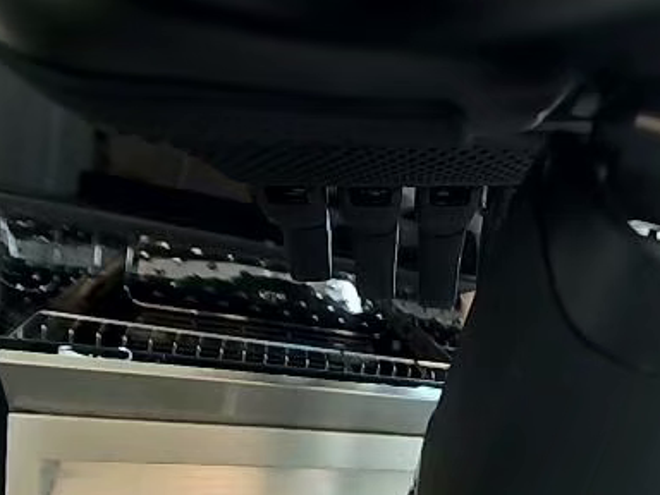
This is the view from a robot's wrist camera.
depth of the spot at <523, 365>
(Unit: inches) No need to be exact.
3 in
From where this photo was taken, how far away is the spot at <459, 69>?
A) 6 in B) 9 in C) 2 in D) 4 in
C) 2 in
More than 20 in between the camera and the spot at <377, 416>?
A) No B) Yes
A) No
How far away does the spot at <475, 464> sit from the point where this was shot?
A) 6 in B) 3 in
B) 3 in
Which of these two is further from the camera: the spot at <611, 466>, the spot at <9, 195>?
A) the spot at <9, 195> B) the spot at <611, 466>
A) the spot at <9, 195>
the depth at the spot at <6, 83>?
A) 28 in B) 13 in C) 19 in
C) 19 in
